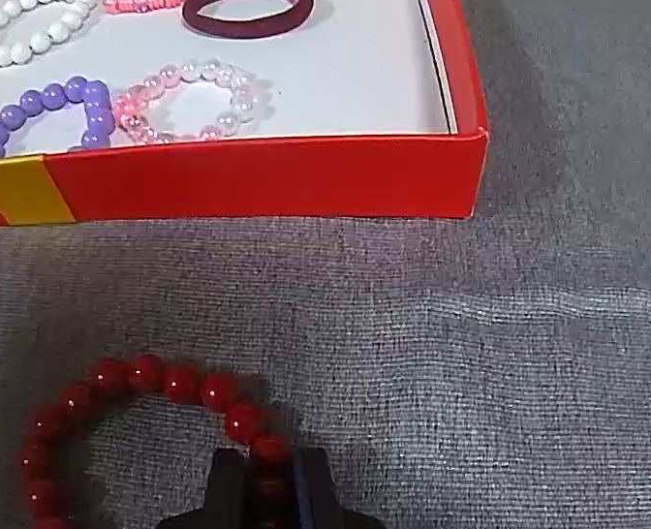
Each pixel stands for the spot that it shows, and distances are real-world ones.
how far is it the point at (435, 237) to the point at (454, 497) 7.2 centimeters.
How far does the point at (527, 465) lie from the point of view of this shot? 12.4 centimeters.
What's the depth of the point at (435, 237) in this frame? 16.4 centimeters.
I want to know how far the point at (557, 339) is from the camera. 14.4 centimeters.
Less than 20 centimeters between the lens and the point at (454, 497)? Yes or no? Yes.
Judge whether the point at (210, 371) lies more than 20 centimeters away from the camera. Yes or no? No.
